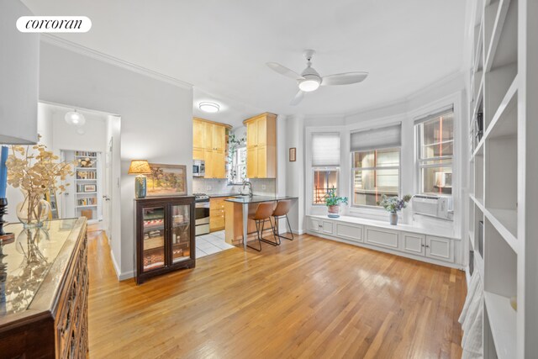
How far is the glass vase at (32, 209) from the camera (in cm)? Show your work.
Edge pixels: (16, 212), (51, 212)
Real span ≈ 21.5 cm
Span in the image = 51 − 16 = 35 px
Focal length ≈ 210 px
Depth = focal length × real span / span in the image = 210 × 21.5 / 35 = 129.0 cm
